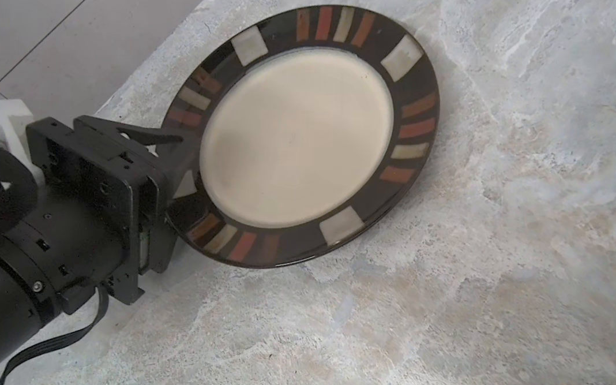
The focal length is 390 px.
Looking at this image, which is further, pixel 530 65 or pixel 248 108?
pixel 248 108

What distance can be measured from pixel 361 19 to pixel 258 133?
120 mm

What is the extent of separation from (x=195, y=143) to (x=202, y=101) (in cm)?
3.9

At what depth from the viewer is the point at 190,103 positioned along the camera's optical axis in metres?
0.357

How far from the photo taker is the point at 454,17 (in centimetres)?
34.3

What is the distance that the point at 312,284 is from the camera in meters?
0.262

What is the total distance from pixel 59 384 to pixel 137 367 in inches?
2.57

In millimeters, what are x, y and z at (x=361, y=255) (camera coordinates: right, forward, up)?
(37, 261, -42)

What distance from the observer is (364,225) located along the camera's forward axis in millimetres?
242

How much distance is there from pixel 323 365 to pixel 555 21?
29.9cm

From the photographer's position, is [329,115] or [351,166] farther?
[329,115]

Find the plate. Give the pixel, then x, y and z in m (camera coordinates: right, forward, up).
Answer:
(301,141), at (-0.003, 0.319, 0.035)

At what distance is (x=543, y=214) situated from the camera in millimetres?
235

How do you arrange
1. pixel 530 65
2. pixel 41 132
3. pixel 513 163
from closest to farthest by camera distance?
1. pixel 41 132
2. pixel 513 163
3. pixel 530 65

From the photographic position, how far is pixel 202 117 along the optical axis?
1.153 ft

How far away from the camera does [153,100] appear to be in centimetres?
41.6

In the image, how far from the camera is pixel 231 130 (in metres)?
0.342

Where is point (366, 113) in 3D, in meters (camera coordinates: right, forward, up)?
(0.046, 0.306, 0.053)
